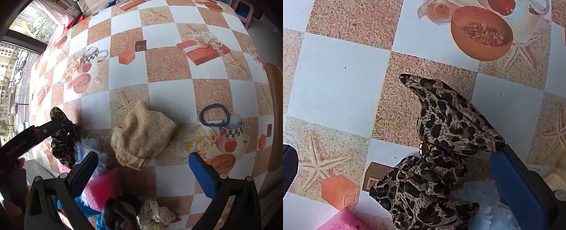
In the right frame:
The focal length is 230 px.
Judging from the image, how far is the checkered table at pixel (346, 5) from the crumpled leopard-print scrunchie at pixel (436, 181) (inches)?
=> They're about 5.2 inches apart.
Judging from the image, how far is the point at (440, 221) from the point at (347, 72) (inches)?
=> They're about 4.5 inches apart.
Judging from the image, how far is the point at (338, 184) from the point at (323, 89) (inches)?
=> They're about 2.9 inches apart.
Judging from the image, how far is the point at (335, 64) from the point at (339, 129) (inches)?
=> They're about 1.8 inches apart.
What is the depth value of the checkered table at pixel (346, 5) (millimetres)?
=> That's 144 millimetres.
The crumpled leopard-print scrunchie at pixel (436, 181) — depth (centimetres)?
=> It's about 12.4 centimetres away.
